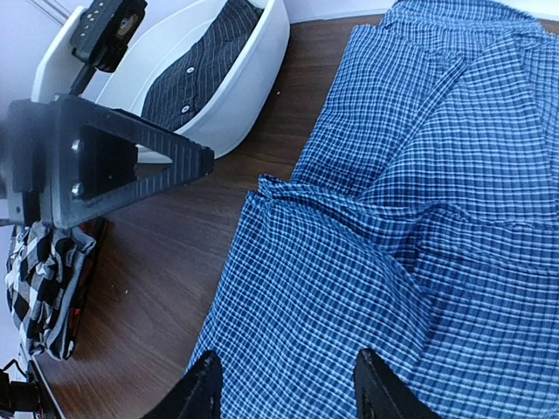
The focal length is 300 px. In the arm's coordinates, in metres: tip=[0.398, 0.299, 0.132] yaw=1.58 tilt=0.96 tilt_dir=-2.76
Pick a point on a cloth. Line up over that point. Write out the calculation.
Cloth: pixel (406, 244)
Where the gripper would land: (362, 351)
Gap right in the picture: about 0.038 m
Gap up in the picture: about 0.066 m
Picture right, in the arm's axes = (cos(yaw), sin(yaw)) = (cos(1.58), sin(1.58)) = (-0.009, 1.000)
Picture up, in the arm's axes = (-sin(yaw), cos(yaw)) = (-1.000, -0.009)
Move = gap right * picture right + gap up * picture up = 0.038 * (-0.009, 1.000) + 0.066 * (-1.000, -0.009) = (-0.066, 0.037) m
New position = tip + move = (0.398, 0.299) + (-0.066, 0.037) = (0.332, 0.336) m
Distance to move = sqrt((-0.066)^2 + 0.037^2) = 0.076 m
Lined up before the move (within 0.02 m)? 0.076 >= 0.02, so no
